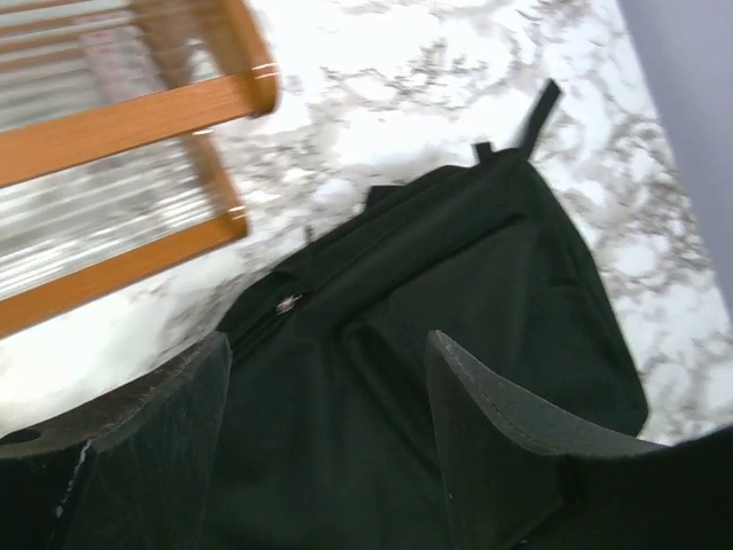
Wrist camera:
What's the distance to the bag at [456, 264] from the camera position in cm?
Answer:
34.6 cm
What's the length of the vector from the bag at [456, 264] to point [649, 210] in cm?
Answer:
42.0 cm
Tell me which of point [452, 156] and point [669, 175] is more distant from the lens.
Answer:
Point [669, 175]
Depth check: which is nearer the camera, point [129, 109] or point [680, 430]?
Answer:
Point [129, 109]
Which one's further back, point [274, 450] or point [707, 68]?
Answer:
Point [707, 68]
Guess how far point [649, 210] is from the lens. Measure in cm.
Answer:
63.4 cm
